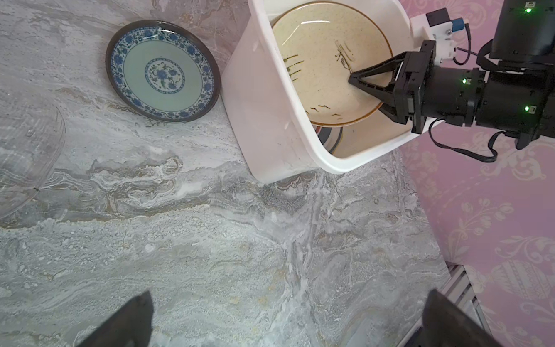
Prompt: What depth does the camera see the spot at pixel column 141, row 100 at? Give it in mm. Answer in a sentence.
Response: The camera is separated from the spot at pixel column 141, row 100 by 376 millimeters.

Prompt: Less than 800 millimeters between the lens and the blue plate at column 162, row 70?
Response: yes

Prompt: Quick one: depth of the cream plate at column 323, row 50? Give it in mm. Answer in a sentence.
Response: The cream plate at column 323, row 50 sits 401 millimeters from the camera.

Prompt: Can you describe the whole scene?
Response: A black robotic gripper reaches into a white tub and touches a cream plate with a plant design. A blue-patterned plate lies nearby on a grey marbled surface. A pink floral wall covering is visible on the right.

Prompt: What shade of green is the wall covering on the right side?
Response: The wall covering isn't green; it is pink with a pale floral pattern.

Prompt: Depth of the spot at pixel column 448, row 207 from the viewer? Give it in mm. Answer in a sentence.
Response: In camera coordinates, the spot at pixel column 448, row 207 has a depth of 672 millimeters.

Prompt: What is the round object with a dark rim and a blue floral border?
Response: It is a decorated plate.

